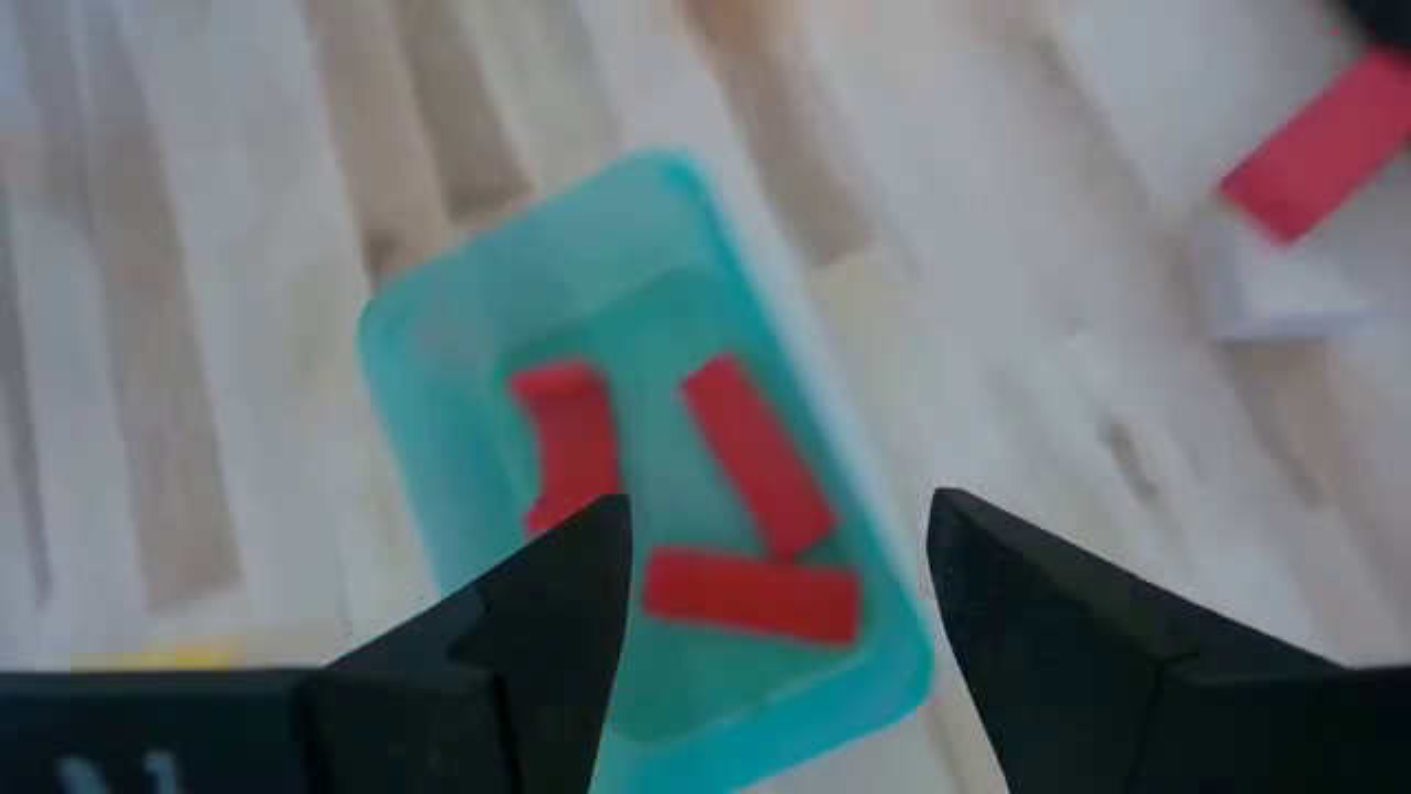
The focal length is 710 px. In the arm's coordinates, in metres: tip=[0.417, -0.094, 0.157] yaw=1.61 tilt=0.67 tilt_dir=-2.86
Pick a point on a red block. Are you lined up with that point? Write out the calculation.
Red block: pixel (777, 598)
Going straight down, the gripper lands at: (825, 569)
Offset right in the picture ≈ -0.016 m
Offset up in the picture ≈ -0.009 m
Picture right, in the arm's axes = (cos(yaw), sin(yaw)) = (cos(1.61), sin(1.61)) = (-0.039, 0.999)
Picture up, in the arm's axes = (-sin(yaw), cos(yaw)) = (-0.999, -0.039)
Move = offset right × picture right + offset up × picture up = -0.016 × (-0.039, 0.999) + (-0.009) × (-0.999, -0.039) = (0.010, -0.016) m
New position = tip + move = (0.417, -0.094) + (0.010, -0.016) = (0.427, -0.110) m
Distance to move = √(0.010² + (-0.016)²) = 0.019 m
Lined up (within 0.02 m)? 0.019 < 0.02, so yes
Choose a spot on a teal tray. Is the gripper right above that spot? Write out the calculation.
Teal tray: pixel (605, 283)
Going straight down, the gripper lands at: (825, 569)
Offset right in the picture ≈ -0.083 m
Offset up in the picture ≈ 0.112 m
Picture right, in the arm's axes = (cos(yaw), sin(yaw)) = (cos(1.61), sin(1.61)) = (-0.039, 0.999)
Picture up, in the arm's axes = (-sin(yaw), cos(yaw)) = (-0.999, -0.039)
Move = offset right × picture right + offset up × picture up = -0.083 × (-0.039, 0.999) + 0.112 × (-0.999, -0.039) = (-0.109, -0.087) m
New position = tip + move = (0.417, -0.094) + (-0.109, -0.087) = (0.308, -0.181) m
Distance to move = √((-0.109)² + (-0.087)²) = 0.139 m
Lined up (within 0.02 m)? 0.139 ≥ 0.02, so no
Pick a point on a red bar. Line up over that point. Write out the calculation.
Red bar: pixel (1334, 144)
Going straight down, the gripper lands at: (825, 569)
Offset right in the picture ≈ 0.168 m
Offset up in the picture ≈ 0.130 m
Picture right, in the arm's axes = (cos(yaw), sin(yaw)) = (cos(1.61), sin(1.61)) = (-0.039, 0.999)
Picture up, in the arm's axes = (-sin(yaw), cos(yaw)) = (-0.999, -0.039)
Move = offset right × picture right + offset up × picture up = 0.168 × (-0.039, 0.999) + 0.130 × (-0.999, -0.039) = (-0.136, 0.163) m
New position = tip + move = (0.417, -0.094) + (-0.136, 0.163) = (0.281, 0.069) m
Distance to move = √((-0.136)² + 0.163²) = 0.212 m
Lined up before moving (within 0.02 m)? 0.212 ≥ 0.02, so no
